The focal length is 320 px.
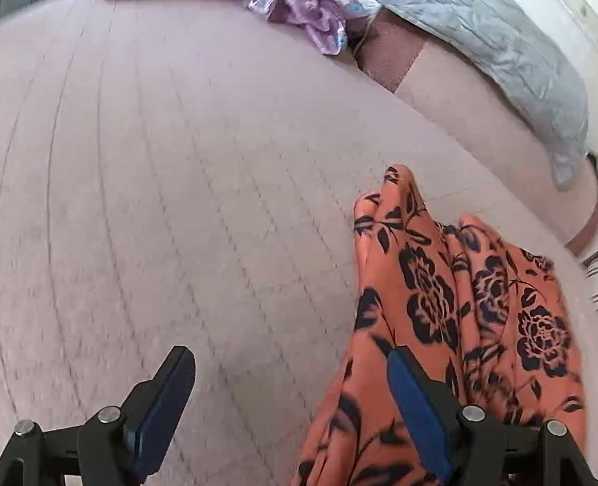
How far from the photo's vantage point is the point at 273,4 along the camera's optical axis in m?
0.413

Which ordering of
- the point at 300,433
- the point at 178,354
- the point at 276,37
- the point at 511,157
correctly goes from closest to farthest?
the point at 178,354 → the point at 300,433 → the point at 276,37 → the point at 511,157

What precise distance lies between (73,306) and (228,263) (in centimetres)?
8.9

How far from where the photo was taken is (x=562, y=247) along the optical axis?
652 mm

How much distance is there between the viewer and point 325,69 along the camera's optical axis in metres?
0.430

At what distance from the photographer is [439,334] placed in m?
0.196

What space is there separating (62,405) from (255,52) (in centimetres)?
42.1

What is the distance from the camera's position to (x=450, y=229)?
0.932 ft

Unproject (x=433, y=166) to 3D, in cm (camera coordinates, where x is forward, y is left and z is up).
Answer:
(40.2, -18.4, 10.7)

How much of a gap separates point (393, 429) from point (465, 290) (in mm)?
147

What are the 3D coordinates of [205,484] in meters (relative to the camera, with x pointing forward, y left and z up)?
(0.109, 0.042, -0.108)

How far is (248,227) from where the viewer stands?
19.9 cm

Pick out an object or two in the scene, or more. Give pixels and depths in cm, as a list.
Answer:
- grey quilted pillow (487, 32): 41.3 cm
- crumpled lilac garment (291, 0): 40.5 cm
- pale pink quilted bed cover (110, 197): 16.6 cm

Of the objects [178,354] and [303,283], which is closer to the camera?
[178,354]

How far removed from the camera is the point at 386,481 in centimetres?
12.4

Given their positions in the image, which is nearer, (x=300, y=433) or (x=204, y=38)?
(x=300, y=433)

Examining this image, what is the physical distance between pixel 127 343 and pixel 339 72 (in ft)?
1.575

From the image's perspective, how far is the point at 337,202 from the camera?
25.5cm
